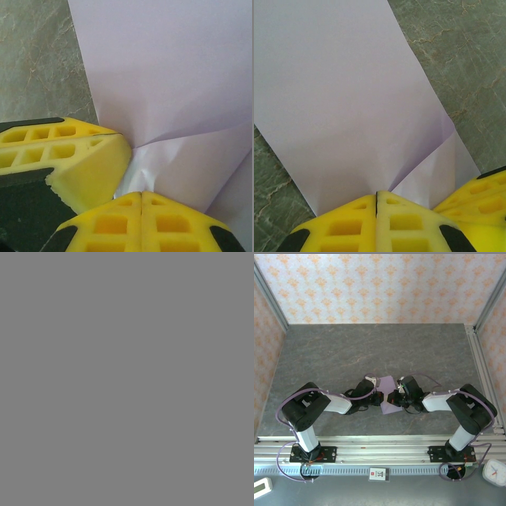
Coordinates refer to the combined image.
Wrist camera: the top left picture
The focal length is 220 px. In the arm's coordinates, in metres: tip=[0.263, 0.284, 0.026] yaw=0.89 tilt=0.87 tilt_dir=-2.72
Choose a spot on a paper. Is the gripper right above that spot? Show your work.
Paper: pixel (184, 62)
Spot straight below the gripper: (159, 195)
Error right in the image ≈ 0.013 m
Error up in the image ≈ 0.058 m
Image right, in the arm's axes = (cos(yaw), sin(yaw)) = (cos(0.89), sin(0.89)) = (0.629, 0.777)
Image up, in the arm's axes = (-sin(yaw), cos(yaw)) = (-0.777, 0.629)
Move = error right × image right + error up × image up = 0.013 × (0.629, 0.777) + 0.058 × (-0.777, 0.629) = (-0.037, 0.047) m
Goal = tip + move = (0.263, 0.284) + (-0.037, 0.047) = (0.226, 0.331) m
Distance to move = √((-0.037)² + 0.047²) = 0.060 m
Lined up (within 0.02 m)? 0.060 ≥ 0.02, so no
